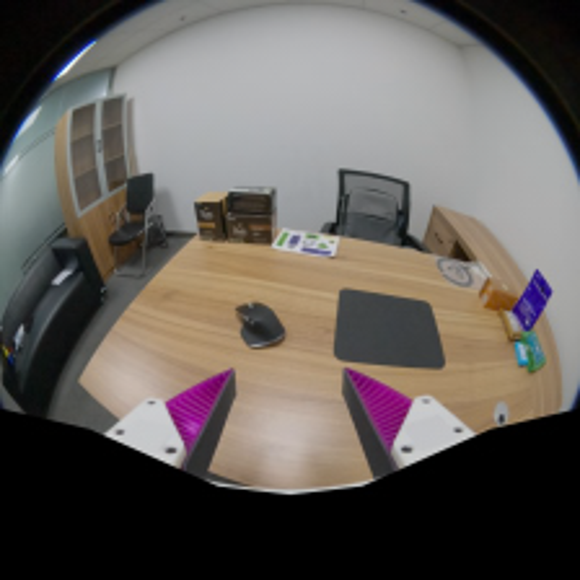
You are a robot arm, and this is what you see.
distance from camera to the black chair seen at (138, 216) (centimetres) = 197.9
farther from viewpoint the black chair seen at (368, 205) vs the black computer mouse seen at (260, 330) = black chair
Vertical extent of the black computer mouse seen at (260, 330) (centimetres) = 4.2
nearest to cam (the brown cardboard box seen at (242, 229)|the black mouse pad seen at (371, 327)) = black mouse pad
